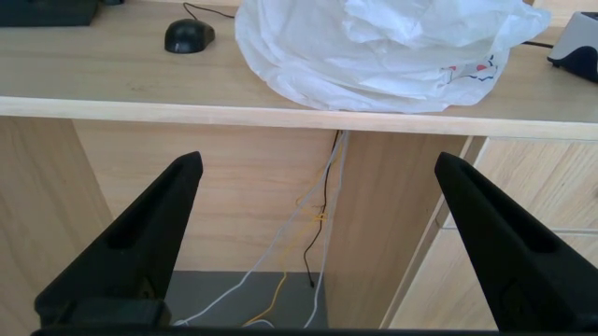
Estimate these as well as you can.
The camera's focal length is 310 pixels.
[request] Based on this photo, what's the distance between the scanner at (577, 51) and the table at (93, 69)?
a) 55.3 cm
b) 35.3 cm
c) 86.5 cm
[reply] a) 55.3 cm
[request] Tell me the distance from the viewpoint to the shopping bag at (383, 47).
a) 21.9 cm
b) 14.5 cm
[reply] a) 21.9 cm
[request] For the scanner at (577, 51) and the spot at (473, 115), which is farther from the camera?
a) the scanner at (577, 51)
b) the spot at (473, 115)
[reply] a) the scanner at (577, 51)
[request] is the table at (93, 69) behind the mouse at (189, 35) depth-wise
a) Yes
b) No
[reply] b) No
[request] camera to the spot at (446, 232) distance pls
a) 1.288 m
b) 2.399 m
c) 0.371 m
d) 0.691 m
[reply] c) 0.371 m
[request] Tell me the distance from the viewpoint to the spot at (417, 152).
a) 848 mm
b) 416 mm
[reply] b) 416 mm
